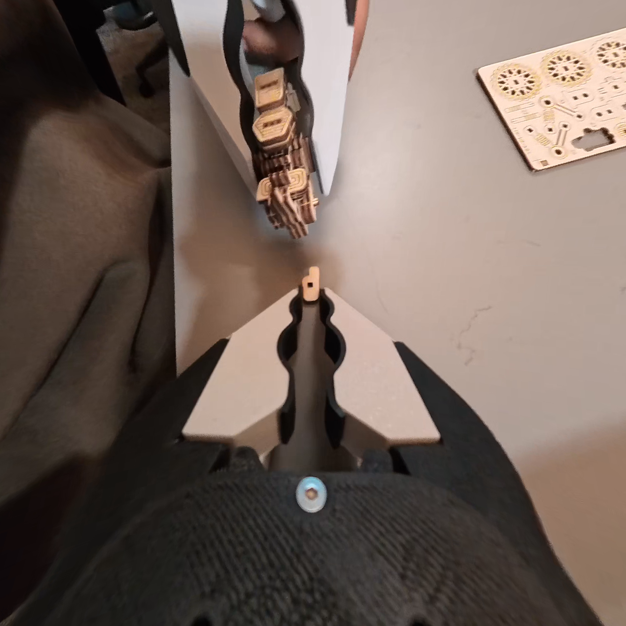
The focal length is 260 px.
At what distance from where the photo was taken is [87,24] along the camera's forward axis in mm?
238

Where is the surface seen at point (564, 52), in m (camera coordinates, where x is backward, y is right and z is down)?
(-0.189, 0.180, -0.187)

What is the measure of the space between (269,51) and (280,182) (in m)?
0.109

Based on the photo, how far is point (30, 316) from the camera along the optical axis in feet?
0.363

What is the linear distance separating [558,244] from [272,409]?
192mm

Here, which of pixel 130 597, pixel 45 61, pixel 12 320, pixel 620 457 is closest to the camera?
pixel 130 597

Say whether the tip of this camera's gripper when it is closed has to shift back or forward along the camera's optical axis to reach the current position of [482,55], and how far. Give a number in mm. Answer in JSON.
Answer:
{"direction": "forward", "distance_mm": 42}

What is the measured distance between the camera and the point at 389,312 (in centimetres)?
15.3

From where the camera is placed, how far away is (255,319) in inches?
4.15

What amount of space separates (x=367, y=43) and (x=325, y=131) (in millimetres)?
148

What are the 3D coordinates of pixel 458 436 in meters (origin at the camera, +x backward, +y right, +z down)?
(-0.064, 0.035, 0.030)

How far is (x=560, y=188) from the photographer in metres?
0.165

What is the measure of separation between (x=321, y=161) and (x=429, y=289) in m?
0.093

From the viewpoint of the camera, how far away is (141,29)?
50.02 inches

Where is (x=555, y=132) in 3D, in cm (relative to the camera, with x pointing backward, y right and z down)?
(-17.4, 16.0, -11.9)

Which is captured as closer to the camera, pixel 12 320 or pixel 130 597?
pixel 130 597

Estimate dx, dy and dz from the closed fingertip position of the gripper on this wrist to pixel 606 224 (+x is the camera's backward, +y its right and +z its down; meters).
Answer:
(-0.005, 0.177, -0.039)

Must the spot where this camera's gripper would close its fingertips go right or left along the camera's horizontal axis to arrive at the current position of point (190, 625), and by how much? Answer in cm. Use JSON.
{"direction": "left", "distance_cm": 1.7}

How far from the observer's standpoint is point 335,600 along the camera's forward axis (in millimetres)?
38

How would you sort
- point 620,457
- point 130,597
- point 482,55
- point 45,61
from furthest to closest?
point 482,55 > point 45,61 > point 620,457 > point 130,597

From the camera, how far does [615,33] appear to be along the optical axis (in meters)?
0.190

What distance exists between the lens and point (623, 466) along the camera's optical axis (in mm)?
128

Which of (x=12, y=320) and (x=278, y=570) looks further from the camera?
(x=12, y=320)

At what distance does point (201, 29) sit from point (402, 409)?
0.171m

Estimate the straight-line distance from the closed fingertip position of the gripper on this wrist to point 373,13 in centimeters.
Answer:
23.8

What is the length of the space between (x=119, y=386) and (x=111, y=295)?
1.98 inches

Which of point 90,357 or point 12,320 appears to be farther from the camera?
point 90,357
